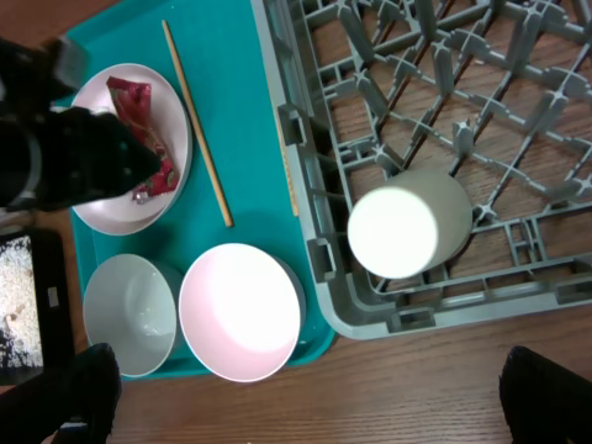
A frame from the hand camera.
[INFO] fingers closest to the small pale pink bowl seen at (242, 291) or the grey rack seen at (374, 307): grey rack
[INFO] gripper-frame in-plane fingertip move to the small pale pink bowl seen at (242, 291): left by 6.5 cm and down by 15.0 cm
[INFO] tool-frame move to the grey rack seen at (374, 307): right by 4.7 cm, down by 10.8 cm and forward by 16.7 cm
